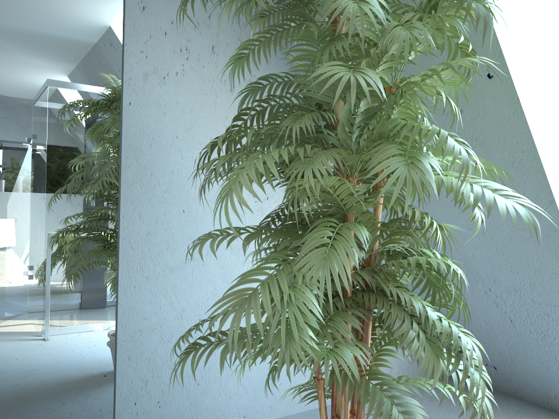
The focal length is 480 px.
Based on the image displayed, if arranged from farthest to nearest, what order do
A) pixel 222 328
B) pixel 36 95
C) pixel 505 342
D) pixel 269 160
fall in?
pixel 505 342 > pixel 222 328 > pixel 36 95 > pixel 269 160

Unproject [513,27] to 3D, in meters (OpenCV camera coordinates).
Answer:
(0.83, -0.65, 1.72)

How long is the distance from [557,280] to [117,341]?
6.36 ft

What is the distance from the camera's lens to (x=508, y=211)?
6.87 feet

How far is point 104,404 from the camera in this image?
2.07 m

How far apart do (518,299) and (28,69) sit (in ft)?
7.95

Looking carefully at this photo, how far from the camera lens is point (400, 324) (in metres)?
1.21

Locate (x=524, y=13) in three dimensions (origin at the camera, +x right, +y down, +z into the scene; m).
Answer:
(0.89, -0.71, 1.76)

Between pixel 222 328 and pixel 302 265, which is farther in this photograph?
pixel 222 328

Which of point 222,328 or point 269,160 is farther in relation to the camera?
point 222,328

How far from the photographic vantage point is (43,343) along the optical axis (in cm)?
194

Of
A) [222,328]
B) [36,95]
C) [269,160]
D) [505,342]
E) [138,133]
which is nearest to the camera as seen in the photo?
[269,160]

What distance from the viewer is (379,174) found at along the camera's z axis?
54.2 inches

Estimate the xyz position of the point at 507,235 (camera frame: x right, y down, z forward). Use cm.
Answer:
(103, 12, 218)

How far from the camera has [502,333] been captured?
2.63 metres

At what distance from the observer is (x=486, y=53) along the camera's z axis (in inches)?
68.2

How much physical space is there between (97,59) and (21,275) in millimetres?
930

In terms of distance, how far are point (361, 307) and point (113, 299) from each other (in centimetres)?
123

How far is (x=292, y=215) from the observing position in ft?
4.77

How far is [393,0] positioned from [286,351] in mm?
997

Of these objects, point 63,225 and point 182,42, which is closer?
point 63,225

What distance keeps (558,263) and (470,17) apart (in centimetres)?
137

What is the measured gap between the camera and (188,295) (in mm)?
2255
